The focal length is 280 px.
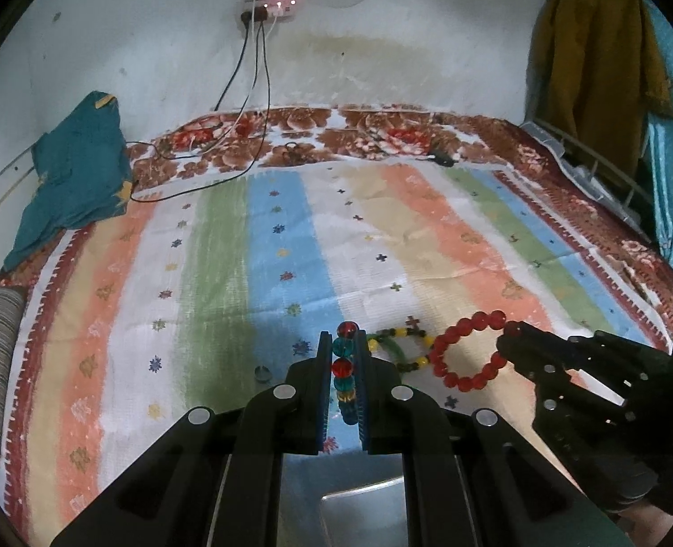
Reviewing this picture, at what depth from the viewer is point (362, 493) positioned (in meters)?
0.194

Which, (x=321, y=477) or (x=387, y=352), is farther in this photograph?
(x=387, y=352)

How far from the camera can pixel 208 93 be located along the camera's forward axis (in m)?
0.689

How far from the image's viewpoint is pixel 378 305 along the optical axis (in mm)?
357

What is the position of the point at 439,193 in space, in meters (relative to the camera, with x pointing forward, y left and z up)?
(0.590, -0.240, 0.187)

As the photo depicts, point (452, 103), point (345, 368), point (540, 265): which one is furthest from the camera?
point (452, 103)

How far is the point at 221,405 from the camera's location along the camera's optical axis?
252 mm

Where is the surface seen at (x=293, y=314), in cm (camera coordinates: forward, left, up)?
(34.6, 5.5, -5.2)

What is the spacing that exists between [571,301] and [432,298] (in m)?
0.305

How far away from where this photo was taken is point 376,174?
2.074ft

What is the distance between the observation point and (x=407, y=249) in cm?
43.9

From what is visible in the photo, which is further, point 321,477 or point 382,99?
point 382,99

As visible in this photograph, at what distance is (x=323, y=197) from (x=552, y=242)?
547mm

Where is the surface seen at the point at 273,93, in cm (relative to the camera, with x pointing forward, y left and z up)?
(75.3, 21.2, 59.6)

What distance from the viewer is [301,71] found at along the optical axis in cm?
71.9

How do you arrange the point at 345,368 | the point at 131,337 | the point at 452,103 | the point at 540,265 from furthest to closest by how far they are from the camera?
the point at 452,103, the point at 540,265, the point at 131,337, the point at 345,368

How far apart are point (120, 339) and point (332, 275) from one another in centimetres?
32.6

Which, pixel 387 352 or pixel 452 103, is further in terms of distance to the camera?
pixel 452 103

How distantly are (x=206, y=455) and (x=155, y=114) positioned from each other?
1033 millimetres

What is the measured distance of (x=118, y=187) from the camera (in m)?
0.536

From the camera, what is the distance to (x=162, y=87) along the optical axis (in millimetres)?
614

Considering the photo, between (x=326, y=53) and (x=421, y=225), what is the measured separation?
2.254 feet

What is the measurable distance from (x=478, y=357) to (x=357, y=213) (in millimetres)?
331
